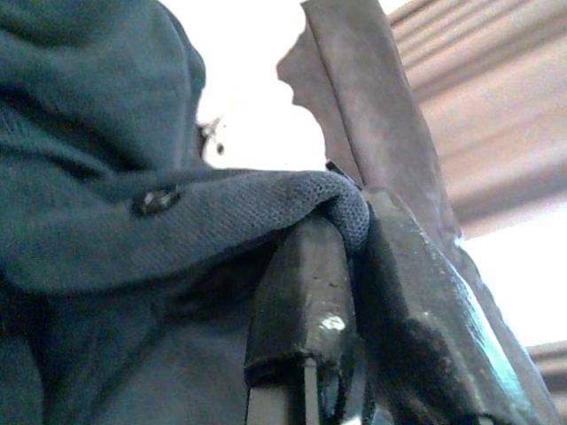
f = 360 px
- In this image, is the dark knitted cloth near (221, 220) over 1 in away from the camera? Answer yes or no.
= Yes
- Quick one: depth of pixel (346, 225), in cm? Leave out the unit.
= 7.2
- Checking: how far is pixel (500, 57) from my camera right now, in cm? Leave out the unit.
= 103.5
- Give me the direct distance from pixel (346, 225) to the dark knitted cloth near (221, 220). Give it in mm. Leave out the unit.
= 25
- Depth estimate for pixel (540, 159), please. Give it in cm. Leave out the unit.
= 97.2
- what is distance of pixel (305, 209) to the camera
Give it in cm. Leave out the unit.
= 7.0
